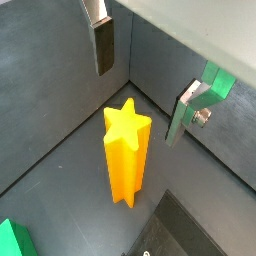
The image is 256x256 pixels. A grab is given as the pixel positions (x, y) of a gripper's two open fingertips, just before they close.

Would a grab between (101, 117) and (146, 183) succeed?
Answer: Yes

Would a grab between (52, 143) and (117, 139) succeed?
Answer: No

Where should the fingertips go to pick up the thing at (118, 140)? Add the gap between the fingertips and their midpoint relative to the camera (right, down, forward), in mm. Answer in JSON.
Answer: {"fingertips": [[96, 142], [157, 143]], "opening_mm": 74, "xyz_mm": [2, 13, 190]}

